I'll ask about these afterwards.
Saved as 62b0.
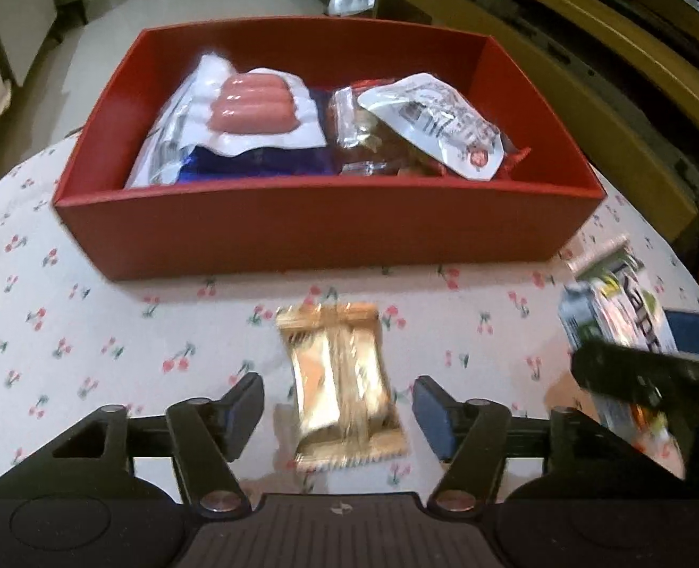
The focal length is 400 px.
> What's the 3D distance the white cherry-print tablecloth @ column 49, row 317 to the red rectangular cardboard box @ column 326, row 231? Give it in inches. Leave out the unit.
6.6
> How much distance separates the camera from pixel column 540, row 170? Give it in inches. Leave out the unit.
9.5
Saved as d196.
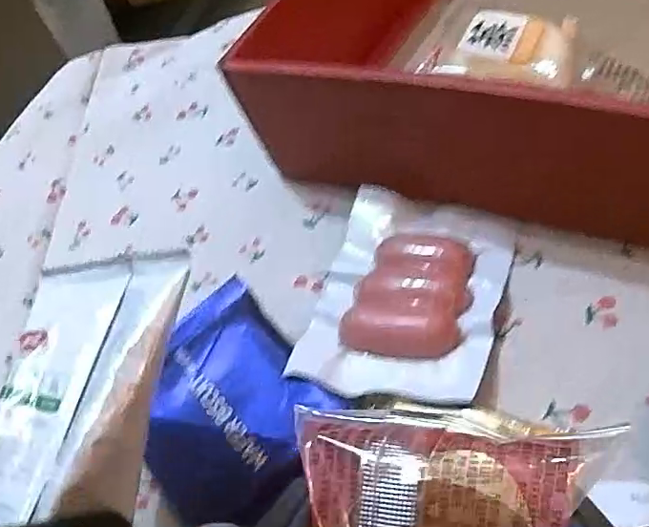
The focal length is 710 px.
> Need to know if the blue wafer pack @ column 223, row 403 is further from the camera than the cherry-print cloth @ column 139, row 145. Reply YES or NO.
NO.
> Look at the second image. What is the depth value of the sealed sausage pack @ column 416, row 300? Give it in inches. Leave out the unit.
9.8
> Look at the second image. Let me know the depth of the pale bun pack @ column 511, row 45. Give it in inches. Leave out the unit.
10.7
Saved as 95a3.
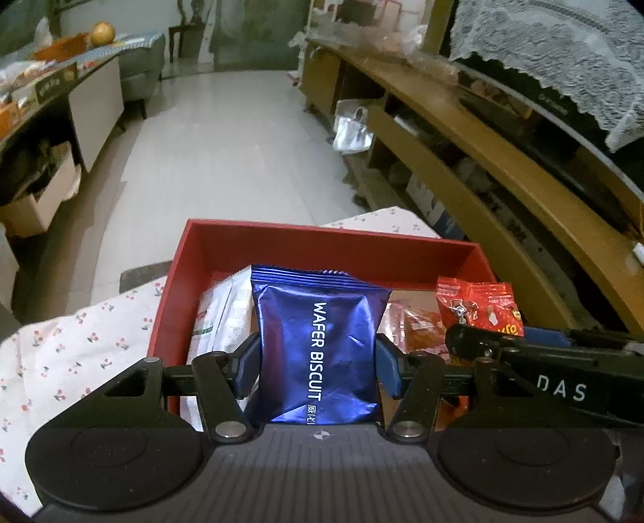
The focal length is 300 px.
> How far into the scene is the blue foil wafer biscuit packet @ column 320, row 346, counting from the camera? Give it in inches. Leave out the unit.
5.5
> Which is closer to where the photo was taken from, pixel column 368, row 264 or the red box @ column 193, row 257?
red box @ column 193, row 257
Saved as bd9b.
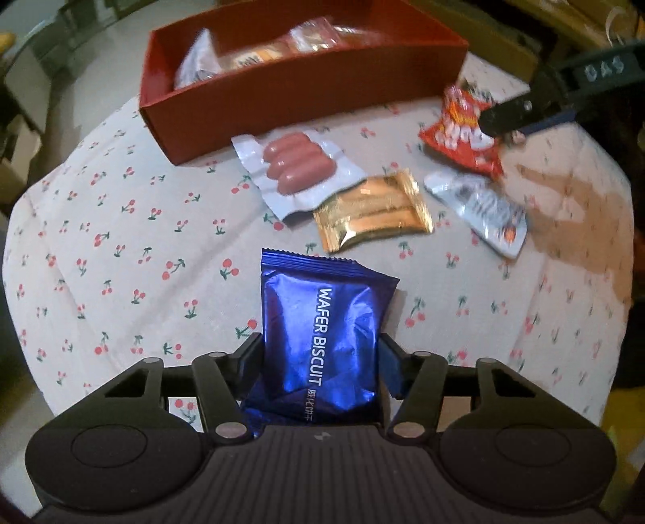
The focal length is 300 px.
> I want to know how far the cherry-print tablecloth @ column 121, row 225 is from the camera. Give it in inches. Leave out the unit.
8.0
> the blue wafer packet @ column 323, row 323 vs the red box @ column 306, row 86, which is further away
red box
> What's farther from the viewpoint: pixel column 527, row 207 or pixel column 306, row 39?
pixel column 306, row 39
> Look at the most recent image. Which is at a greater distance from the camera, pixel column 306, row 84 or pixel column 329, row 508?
pixel column 306, row 84
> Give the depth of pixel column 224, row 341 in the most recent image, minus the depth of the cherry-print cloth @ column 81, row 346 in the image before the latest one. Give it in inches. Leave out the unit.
-1.5
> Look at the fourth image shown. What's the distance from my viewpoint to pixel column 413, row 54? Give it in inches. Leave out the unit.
7.8
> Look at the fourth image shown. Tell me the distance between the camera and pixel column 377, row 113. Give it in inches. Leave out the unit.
9.6
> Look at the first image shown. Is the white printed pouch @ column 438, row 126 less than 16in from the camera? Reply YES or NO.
YES.
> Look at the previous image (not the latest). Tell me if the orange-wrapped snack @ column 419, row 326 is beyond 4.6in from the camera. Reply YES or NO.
YES.
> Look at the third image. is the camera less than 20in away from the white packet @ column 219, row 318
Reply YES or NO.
YES.
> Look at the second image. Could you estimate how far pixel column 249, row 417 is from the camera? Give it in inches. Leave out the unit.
9.6
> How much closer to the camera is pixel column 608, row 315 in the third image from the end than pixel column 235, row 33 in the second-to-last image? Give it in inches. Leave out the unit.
61.9
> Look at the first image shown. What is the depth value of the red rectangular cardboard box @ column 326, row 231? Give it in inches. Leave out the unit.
7.4
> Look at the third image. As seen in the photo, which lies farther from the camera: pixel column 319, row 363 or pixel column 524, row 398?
pixel column 319, row 363
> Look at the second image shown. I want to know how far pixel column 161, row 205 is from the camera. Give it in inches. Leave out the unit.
14.0
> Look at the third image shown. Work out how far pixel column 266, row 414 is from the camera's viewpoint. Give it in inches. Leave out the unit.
5.1
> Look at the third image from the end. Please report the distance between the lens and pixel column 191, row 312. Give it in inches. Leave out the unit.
11.6
